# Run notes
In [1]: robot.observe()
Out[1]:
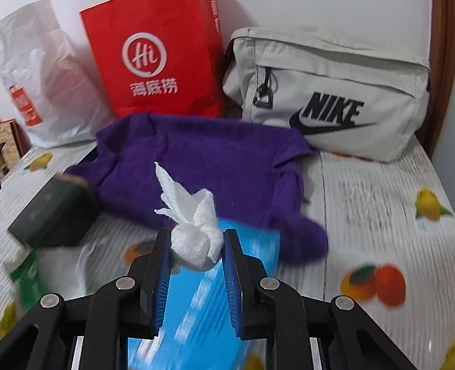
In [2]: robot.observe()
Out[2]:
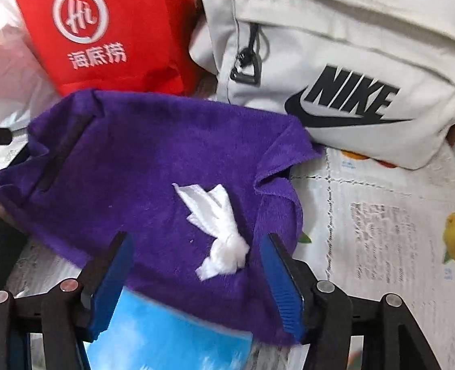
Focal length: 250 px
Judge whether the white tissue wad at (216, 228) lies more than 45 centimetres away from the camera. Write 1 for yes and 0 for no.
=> 0
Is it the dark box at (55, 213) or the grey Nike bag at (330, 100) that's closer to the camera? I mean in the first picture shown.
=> dark box
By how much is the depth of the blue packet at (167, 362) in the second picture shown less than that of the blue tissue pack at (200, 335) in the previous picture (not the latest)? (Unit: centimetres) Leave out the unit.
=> 5.1
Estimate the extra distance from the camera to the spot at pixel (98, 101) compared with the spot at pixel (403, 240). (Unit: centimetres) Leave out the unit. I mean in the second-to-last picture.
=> 20.3
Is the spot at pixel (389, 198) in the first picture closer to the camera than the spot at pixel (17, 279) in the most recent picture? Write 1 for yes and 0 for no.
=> 0
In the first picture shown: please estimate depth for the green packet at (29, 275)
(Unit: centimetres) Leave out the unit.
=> 19.1
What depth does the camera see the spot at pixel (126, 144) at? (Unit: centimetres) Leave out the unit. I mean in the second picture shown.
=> 28.1
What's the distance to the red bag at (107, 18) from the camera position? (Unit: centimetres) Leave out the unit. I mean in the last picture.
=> 21.8
